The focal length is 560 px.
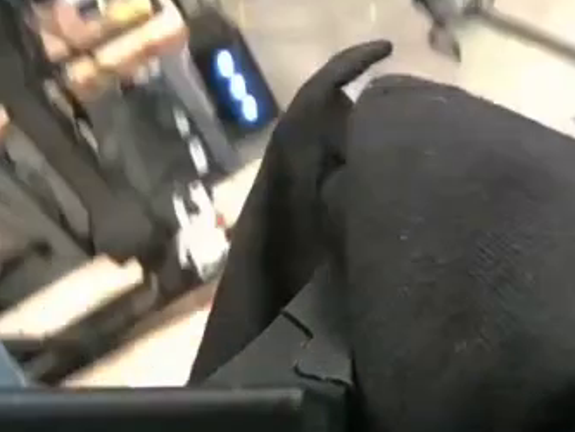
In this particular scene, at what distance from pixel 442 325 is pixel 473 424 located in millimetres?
11

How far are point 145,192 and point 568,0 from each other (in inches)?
92.71

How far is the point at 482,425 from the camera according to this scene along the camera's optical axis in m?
0.060

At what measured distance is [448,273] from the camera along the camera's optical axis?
6.8cm

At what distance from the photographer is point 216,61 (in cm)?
226.9

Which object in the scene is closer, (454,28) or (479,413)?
(479,413)

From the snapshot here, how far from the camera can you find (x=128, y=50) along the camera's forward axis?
1.558 meters

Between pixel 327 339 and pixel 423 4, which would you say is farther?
pixel 423 4

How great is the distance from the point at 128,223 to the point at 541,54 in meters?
2.005

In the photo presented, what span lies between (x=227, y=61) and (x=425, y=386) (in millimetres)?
2321

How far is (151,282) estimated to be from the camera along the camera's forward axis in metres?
0.809

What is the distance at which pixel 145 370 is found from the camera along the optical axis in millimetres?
732

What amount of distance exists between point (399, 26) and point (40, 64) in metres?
2.406

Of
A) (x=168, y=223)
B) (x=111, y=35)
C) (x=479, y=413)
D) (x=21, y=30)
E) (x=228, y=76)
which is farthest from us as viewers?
(x=228, y=76)

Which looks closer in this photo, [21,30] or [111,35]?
[21,30]

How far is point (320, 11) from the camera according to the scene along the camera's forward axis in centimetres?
318.2

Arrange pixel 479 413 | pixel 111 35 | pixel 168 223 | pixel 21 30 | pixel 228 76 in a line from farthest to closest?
pixel 228 76 → pixel 111 35 → pixel 168 223 → pixel 21 30 → pixel 479 413

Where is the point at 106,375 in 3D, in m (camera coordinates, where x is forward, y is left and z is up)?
(0.754, 0.225, -0.200)

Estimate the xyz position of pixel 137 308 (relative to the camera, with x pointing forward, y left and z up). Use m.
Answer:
(0.784, 0.196, -0.121)

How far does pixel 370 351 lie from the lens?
0.224 ft

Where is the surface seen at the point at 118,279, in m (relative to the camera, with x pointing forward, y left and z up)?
(0.865, 0.244, -0.090)

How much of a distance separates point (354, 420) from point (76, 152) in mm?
624

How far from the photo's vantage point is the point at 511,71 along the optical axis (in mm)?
2141
